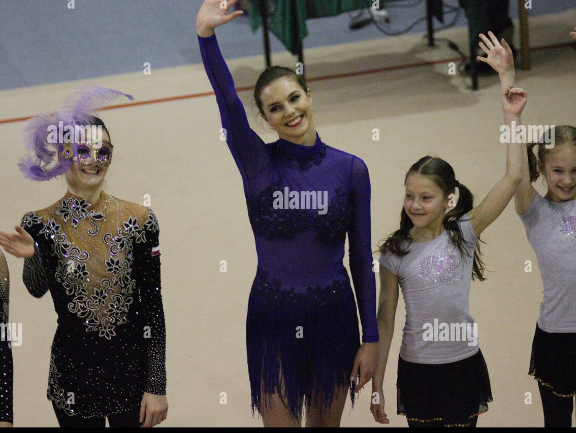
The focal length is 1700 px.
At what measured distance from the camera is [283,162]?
497 centimetres

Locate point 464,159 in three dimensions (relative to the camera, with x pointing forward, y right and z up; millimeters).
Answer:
(10721, 1108, 360)

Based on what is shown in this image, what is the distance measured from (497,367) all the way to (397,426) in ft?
2.33

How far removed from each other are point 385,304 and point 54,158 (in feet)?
3.68

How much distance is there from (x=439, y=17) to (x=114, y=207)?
10.1 m

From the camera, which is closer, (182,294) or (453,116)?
(182,294)

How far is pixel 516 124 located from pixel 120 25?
41.7 ft

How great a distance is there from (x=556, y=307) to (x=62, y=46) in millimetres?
11710

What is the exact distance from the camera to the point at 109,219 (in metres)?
4.97

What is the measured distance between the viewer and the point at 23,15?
18.0m

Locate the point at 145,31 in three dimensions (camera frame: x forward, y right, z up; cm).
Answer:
(1691, -141, 184)

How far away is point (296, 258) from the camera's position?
497cm

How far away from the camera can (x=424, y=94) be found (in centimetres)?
1296

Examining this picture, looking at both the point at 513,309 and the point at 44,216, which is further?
the point at 513,309

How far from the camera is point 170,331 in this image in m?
8.29

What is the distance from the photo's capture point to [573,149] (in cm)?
528

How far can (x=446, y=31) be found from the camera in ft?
51.4

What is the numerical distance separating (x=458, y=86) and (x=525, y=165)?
26.1 feet

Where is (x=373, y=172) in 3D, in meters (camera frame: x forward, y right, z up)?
(10.75, 0.54, 0.28)

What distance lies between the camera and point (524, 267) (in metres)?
8.64
